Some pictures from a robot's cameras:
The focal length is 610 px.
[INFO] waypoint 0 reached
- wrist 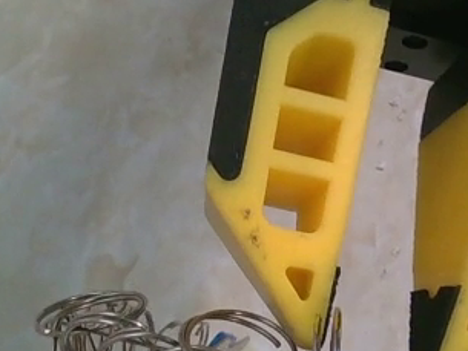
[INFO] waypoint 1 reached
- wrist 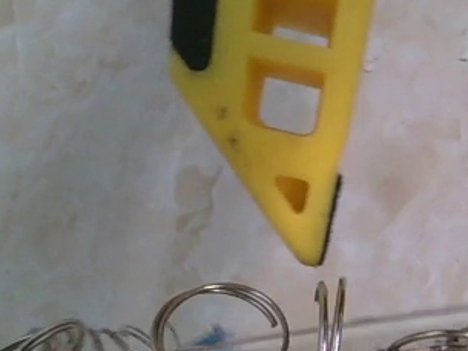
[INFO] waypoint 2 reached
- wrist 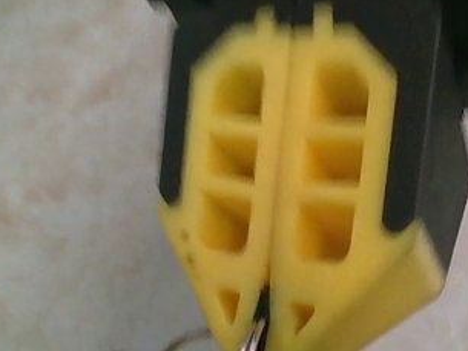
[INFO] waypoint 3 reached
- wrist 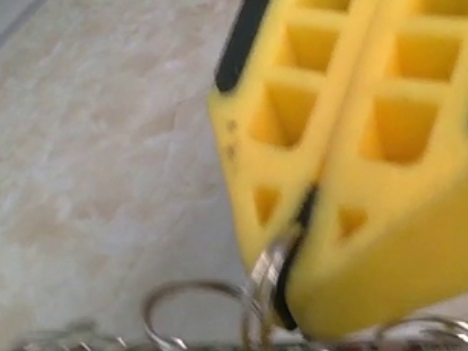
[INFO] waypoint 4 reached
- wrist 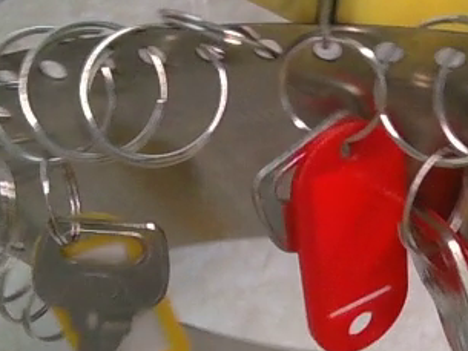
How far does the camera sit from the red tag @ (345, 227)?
roughly 10.5 cm
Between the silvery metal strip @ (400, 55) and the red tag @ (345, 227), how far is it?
roughly 3.2 cm
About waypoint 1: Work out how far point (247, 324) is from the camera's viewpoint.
roughly 33.3 cm
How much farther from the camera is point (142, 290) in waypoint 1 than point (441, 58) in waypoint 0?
20.7 cm
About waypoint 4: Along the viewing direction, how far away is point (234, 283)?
roughly 42.2 cm
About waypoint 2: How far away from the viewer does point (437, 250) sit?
roughly 10.8 cm
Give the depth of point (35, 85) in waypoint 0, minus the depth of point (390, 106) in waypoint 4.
32.1 cm
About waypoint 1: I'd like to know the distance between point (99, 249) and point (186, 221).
roughly 5.6 cm
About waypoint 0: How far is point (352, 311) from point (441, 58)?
roughly 21.2 cm
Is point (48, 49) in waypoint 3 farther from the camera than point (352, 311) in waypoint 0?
yes
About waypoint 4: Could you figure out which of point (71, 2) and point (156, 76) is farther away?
point (71, 2)
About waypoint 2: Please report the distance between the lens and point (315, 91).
roughly 10.4 cm
